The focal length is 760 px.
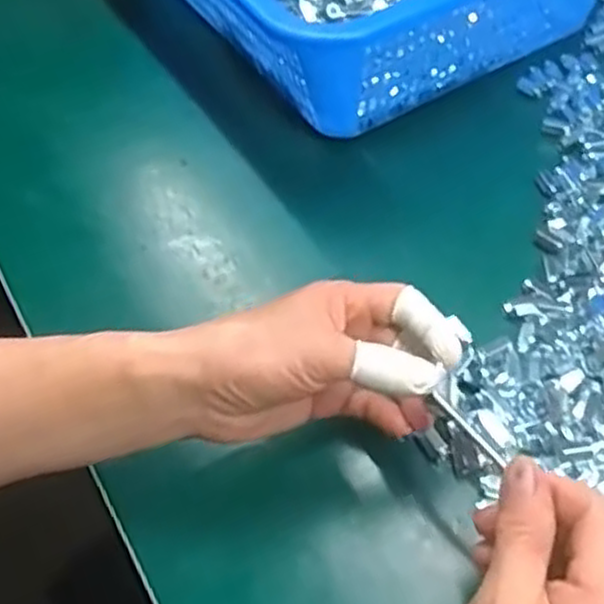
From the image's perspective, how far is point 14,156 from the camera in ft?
2.325

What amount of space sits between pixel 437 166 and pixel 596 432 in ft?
1.057

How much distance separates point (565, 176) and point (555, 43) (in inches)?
7.29

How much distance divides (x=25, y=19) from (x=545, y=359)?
659 mm

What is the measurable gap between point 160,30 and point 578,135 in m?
0.425

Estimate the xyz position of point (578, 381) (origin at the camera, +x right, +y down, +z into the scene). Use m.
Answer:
(0.157, 0.045, 0.426)

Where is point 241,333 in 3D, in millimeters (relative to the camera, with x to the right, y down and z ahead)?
(-28, 14, 371)

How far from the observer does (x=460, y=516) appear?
41.6 centimetres

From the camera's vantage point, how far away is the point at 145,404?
37.5 centimetres

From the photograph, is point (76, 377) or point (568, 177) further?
point (568, 177)

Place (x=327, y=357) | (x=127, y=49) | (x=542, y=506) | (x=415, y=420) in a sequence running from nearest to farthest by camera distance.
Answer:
1. (x=542, y=506)
2. (x=327, y=357)
3. (x=415, y=420)
4. (x=127, y=49)

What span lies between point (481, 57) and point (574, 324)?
0.261 meters

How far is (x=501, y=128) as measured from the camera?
0.641m

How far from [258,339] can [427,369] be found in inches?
3.25

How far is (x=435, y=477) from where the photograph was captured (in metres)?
0.429

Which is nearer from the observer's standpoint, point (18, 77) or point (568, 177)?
point (568, 177)

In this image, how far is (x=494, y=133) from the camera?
64.4 centimetres

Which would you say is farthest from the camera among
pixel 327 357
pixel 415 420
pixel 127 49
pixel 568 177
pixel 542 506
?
pixel 127 49

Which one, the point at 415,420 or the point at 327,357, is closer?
the point at 327,357

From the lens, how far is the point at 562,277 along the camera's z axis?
47.9 centimetres

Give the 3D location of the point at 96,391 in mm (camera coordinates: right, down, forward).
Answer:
(-96, 41, 377)

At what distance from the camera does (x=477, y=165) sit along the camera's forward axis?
65.3cm

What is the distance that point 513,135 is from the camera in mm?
639
